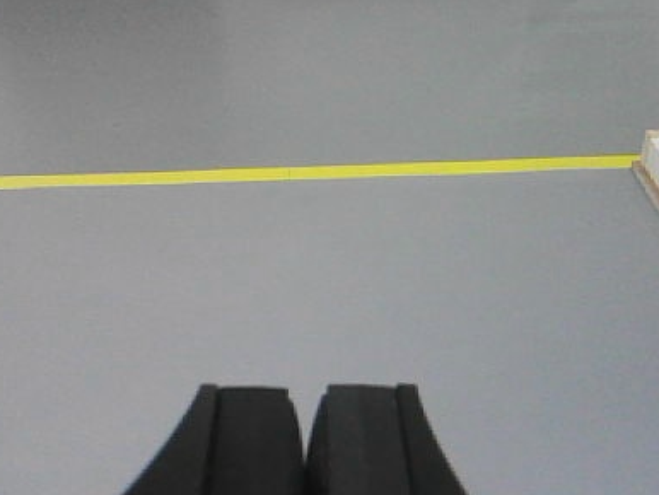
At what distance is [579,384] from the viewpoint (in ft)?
4.35

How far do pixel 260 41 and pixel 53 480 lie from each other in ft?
5.28

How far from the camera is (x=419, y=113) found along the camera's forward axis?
209.2cm

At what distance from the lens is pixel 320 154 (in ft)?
6.38

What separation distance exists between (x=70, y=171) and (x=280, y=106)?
553 mm

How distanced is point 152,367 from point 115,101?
1.04 metres

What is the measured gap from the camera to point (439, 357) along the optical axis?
4.551 ft

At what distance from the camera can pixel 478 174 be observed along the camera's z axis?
1.84 meters

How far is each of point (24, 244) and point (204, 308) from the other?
1.462 ft

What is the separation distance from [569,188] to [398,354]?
621 mm

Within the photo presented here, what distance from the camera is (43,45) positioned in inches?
100.46

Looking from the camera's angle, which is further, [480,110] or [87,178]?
[480,110]

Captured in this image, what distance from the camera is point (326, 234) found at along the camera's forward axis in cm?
167.8

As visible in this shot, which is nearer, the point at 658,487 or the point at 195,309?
the point at 658,487

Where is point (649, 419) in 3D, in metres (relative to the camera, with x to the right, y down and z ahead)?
(0.471, 0.252, 1.269)

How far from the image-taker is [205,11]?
272.3 centimetres

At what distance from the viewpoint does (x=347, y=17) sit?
2.62 metres

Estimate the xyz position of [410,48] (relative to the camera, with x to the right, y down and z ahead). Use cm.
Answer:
(23.1, -57.1, 241.4)

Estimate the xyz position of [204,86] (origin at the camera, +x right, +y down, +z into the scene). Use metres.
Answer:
(-0.340, -0.437, 2.269)

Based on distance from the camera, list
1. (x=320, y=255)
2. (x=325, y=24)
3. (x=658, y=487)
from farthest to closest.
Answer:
(x=325, y=24)
(x=320, y=255)
(x=658, y=487)

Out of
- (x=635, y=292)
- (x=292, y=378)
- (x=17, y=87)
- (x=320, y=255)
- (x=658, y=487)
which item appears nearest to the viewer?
(x=658, y=487)

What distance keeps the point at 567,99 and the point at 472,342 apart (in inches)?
37.21

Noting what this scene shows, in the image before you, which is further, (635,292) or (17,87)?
(17,87)
